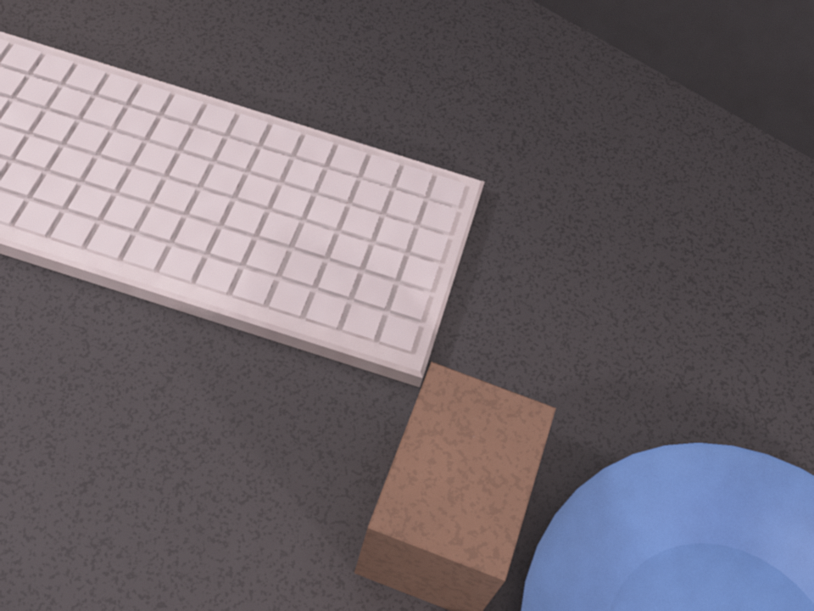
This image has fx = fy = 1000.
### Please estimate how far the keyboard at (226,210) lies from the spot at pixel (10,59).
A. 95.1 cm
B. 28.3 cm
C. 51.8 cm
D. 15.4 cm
D

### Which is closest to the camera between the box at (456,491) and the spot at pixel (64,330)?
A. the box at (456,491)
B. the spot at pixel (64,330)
A

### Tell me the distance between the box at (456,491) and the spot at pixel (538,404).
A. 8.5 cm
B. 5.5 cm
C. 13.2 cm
B

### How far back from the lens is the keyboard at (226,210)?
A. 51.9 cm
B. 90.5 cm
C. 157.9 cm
A

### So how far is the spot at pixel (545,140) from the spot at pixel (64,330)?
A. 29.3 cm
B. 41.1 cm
A

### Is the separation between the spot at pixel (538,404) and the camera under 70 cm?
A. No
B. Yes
B

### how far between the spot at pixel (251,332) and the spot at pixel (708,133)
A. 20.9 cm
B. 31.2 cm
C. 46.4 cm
B

